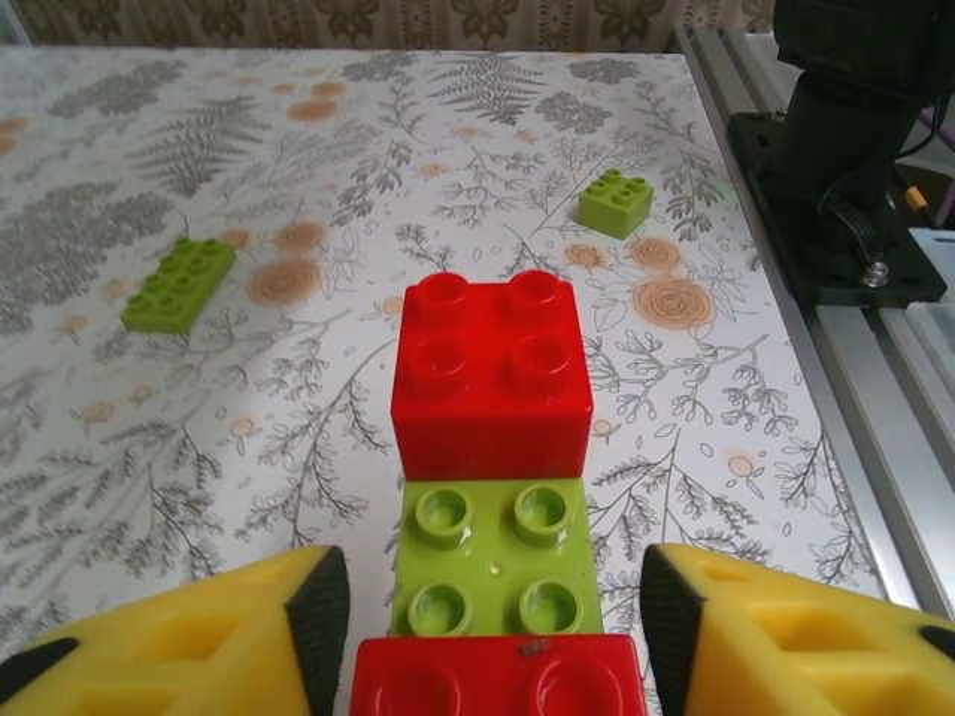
Input: Taking image rows numbered from the bottom, is the row of the small green brick at [173, 294] minus the row of the red lego brick at [493, 403] negative or positive? Format: JSON
Output: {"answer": "positive"}
Input: If this photo were printed mirror-reversed across a two-page spread, which page would the small green brick at [173, 294] be on, left or right? Format: JSON
Output: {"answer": "right"}
Input: To set a block down between the red lego brick at [493, 403] and the small green brick at [173, 294] in the image, which side of the small green brick at [173, 294] should it go on, right or left? Format: JSON
Output: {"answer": "right"}
Input: Suppose a laser rangefinder on the camera measures both. Which reflection returns sooner, the red lego brick at [493, 403] or the small green brick at [173, 294]? Format: JSON
Output: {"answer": "the red lego brick"}
